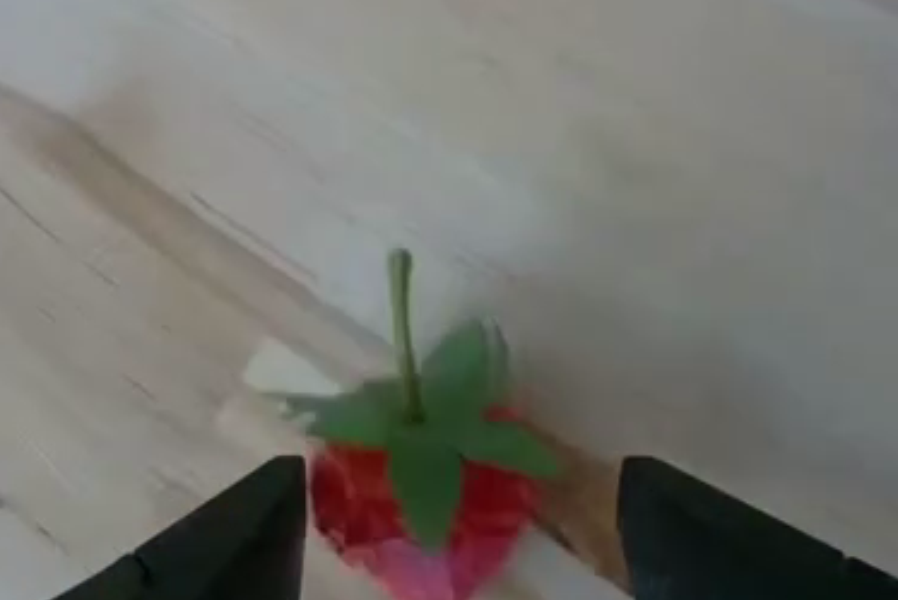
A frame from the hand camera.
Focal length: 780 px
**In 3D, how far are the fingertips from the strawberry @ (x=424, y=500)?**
The fingertips are 0.01 m from the strawberry @ (x=424, y=500).

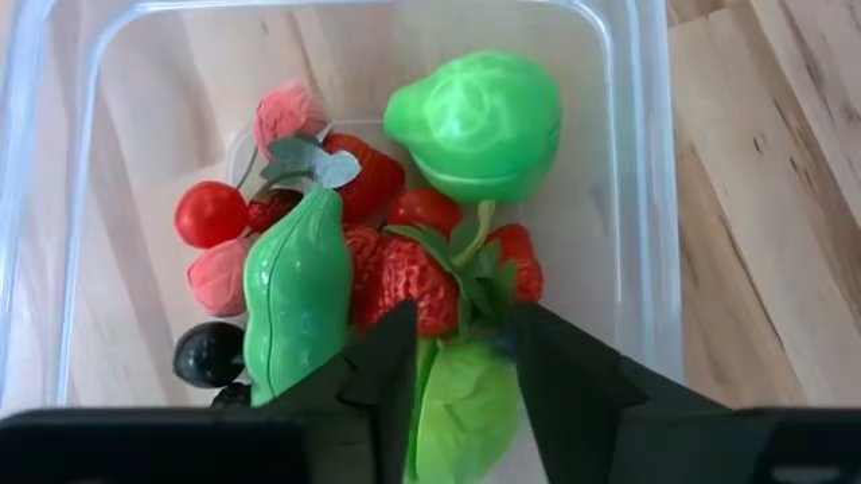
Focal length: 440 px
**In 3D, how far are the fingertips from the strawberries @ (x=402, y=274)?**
The fingertips are 0.03 m from the strawberries @ (x=402, y=274).

